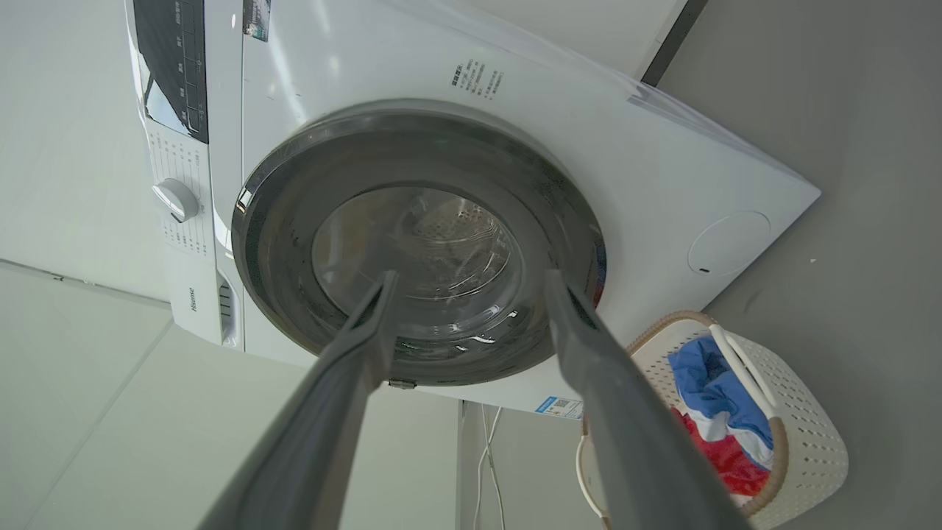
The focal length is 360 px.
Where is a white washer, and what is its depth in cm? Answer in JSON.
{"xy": [384, 135], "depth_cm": 34.8}
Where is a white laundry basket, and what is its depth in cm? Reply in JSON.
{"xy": [809, 464], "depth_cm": 33.2}
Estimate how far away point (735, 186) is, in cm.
44.3
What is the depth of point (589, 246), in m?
0.433
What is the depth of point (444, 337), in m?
0.631
